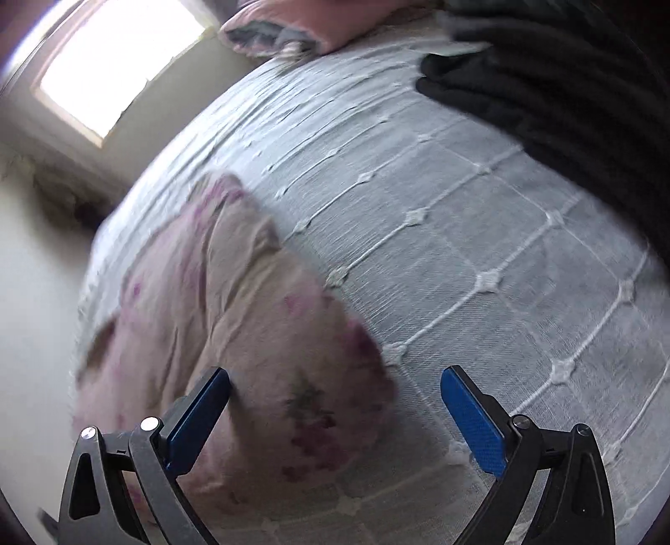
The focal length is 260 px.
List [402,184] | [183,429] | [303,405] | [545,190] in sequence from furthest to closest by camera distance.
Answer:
[402,184], [545,190], [303,405], [183,429]

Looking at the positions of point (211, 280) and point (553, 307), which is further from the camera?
point (211, 280)

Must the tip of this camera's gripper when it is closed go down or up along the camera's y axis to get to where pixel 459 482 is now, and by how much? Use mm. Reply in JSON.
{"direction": "down", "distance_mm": 58}

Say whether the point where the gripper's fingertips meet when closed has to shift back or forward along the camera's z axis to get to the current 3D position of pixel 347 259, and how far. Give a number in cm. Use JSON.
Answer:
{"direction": "forward", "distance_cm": 4.9}

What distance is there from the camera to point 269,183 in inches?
10.89

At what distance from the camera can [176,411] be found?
0.070m

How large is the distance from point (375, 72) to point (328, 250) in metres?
0.334

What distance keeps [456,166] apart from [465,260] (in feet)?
0.271

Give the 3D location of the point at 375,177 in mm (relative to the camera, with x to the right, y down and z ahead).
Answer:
(32, -95, 197)

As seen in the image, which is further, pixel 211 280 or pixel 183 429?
pixel 211 280

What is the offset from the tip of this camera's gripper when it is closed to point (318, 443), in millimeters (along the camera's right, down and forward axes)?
(-8, 26, -35)

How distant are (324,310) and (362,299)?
0.191 feet

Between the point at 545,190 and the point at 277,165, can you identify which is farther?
the point at 277,165

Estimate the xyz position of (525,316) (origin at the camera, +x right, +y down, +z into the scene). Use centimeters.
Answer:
(9.9, 1.2, 10.9)

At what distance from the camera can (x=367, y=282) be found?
0.163m

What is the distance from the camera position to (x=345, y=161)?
22.6cm

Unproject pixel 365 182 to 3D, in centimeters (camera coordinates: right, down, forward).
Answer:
(2.4, -9.2, 20.1)

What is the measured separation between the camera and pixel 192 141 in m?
0.645

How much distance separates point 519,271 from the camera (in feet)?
0.386

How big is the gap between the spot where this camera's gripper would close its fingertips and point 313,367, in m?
0.034

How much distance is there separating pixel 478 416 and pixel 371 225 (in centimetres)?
14.3

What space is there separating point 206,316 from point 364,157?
0.621 ft

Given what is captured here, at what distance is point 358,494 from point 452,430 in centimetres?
6.2

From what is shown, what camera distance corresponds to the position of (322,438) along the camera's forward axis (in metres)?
0.094

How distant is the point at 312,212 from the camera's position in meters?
0.217

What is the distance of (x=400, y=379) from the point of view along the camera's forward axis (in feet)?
0.425

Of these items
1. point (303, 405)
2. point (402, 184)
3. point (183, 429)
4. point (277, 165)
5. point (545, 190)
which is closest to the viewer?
point (183, 429)
